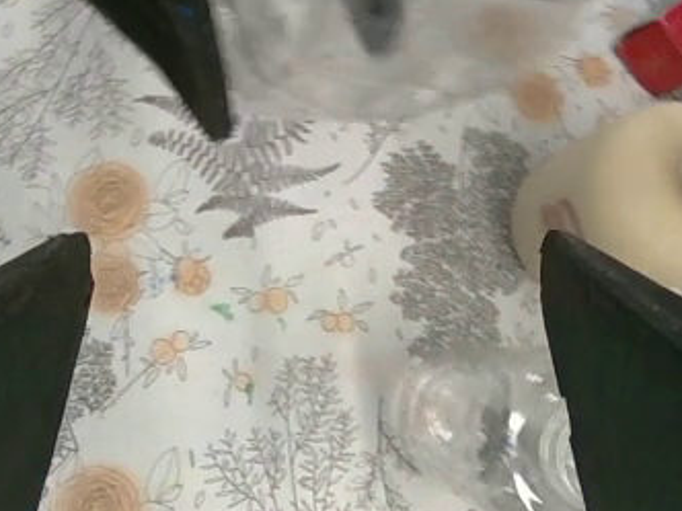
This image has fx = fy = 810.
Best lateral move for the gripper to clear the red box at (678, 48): left.
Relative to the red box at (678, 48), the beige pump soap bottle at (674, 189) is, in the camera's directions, 5.0 centimeters left, 6.8 centimeters down and 10.8 centimeters back.
